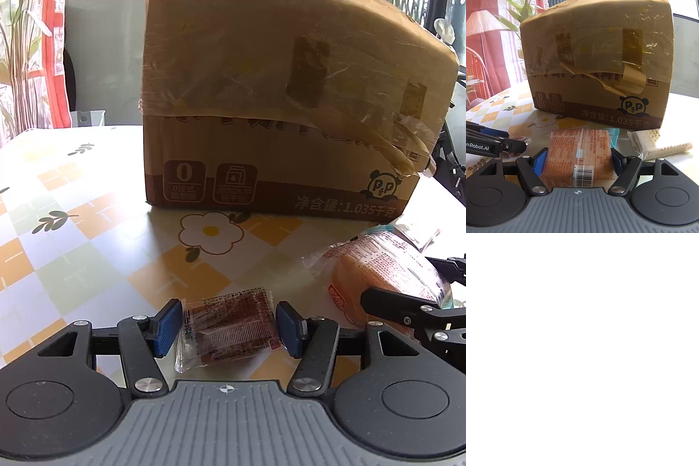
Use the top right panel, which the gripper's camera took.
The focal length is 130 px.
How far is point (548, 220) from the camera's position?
1.47 inches

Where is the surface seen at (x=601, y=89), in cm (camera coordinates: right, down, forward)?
(3.1, -4.5, 21.5)

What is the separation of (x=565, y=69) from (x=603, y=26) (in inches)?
3.92

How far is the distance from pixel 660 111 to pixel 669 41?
107 millimetres

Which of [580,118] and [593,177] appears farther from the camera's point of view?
[580,118]

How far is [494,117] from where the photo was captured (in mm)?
320

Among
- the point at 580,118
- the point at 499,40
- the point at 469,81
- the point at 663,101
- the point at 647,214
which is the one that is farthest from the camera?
the point at 499,40

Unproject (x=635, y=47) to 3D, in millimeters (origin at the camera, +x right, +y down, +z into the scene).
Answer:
(72, -95, 155)

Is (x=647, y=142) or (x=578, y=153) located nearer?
(x=578, y=153)

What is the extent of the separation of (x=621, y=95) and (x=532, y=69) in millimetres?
191

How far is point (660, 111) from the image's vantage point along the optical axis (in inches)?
7.24

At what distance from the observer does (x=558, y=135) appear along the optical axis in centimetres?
14.4

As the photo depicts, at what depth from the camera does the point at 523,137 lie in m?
0.235

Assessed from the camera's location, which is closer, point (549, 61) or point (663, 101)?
point (663, 101)

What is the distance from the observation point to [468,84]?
401mm

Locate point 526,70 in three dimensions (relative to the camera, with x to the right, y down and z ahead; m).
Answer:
(-0.128, -0.107, 0.276)

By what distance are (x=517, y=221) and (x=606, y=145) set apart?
108 mm

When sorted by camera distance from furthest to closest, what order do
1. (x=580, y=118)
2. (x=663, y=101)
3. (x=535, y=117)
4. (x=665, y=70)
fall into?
(x=535, y=117) → (x=580, y=118) → (x=663, y=101) → (x=665, y=70)

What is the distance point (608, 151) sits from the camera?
122 mm

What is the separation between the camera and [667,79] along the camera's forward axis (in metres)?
0.156

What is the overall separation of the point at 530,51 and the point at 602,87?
0.166 meters

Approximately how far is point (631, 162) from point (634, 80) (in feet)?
0.308

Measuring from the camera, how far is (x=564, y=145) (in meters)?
0.131
